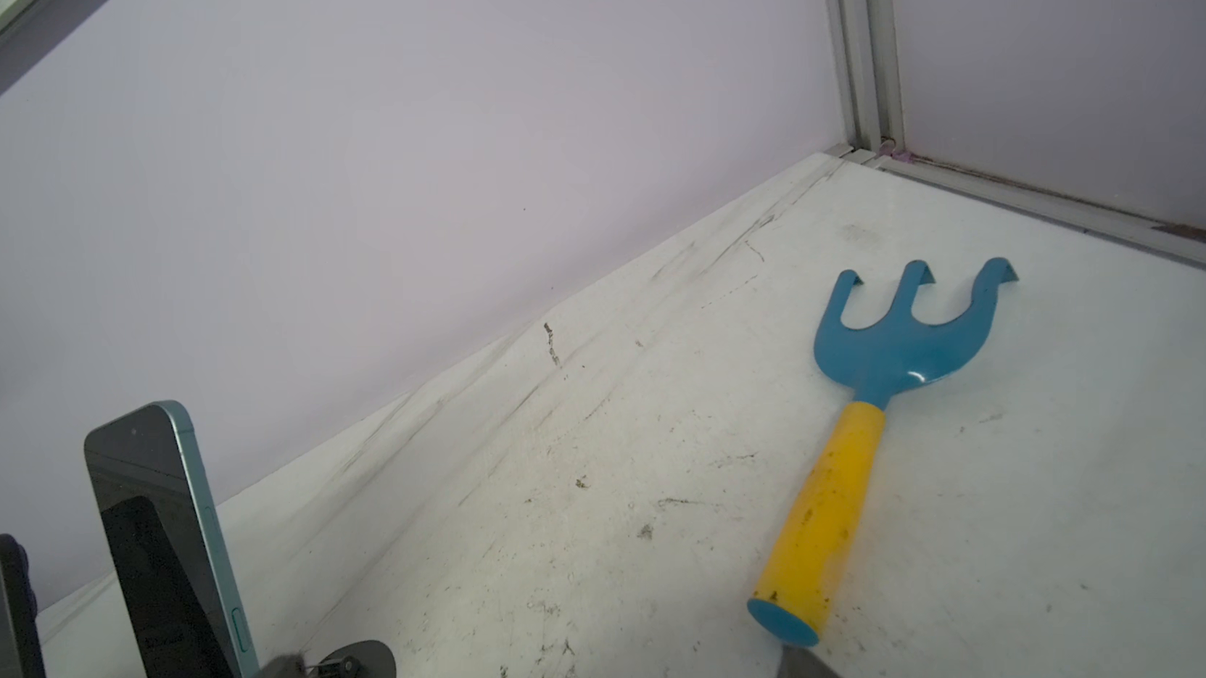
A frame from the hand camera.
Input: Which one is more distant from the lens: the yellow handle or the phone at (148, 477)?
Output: phone
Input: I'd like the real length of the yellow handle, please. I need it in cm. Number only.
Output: 10.3
